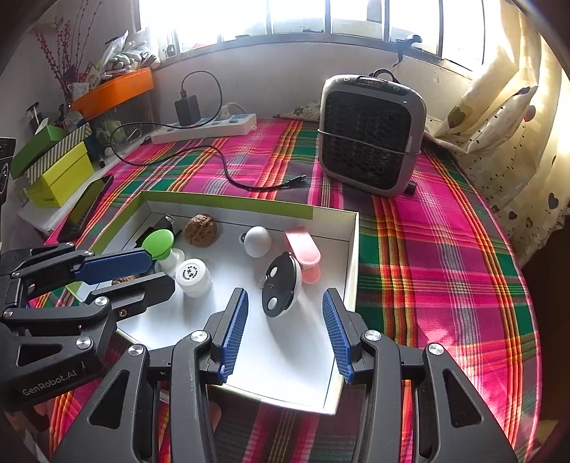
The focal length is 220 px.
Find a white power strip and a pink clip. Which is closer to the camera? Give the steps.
White power strip: pixel (240, 124), depth ≈ 37.4 cm
Pink clip: pixel (299, 242), depth ≈ 16.7 cm
Comparison: 16.7 < 37.4
Closer: pink clip
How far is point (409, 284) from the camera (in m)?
0.16
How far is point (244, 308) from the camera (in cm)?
11.0
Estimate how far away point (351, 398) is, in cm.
10.8
